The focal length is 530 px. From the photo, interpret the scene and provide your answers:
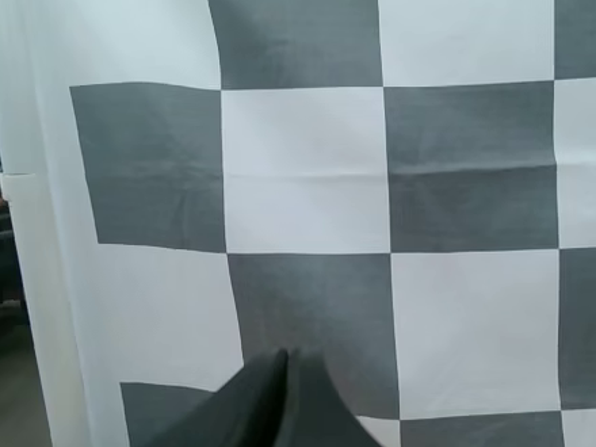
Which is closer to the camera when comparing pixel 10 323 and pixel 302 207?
pixel 302 207

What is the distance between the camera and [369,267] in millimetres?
499

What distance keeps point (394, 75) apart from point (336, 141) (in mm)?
82

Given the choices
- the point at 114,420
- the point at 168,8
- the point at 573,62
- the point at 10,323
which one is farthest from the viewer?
the point at 10,323

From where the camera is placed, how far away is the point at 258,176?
0.51 metres

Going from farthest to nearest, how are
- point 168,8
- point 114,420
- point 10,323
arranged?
point 10,323, point 114,420, point 168,8

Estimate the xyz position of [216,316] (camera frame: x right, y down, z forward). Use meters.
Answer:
(-0.080, 0.092, 0.528)

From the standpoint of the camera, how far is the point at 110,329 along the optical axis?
1.872ft

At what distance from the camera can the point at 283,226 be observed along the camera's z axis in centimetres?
50.7

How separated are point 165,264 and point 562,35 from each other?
0.43 meters

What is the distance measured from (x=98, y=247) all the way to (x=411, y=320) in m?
0.33

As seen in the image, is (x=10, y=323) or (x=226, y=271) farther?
(x=10, y=323)

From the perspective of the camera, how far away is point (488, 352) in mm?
483

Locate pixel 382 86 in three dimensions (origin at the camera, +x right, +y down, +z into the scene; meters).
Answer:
(0.080, -0.128, 0.491)

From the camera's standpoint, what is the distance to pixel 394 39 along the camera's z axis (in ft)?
1.60

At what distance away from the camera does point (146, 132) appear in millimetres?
531

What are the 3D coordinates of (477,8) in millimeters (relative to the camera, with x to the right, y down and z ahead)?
(166, -199, 477)

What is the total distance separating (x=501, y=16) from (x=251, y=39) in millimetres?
234

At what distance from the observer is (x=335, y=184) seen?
50.0cm

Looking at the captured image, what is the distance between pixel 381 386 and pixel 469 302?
0.12 metres

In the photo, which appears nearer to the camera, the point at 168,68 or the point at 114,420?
the point at 168,68

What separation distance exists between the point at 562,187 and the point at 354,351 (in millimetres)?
249

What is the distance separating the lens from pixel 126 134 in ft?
1.76
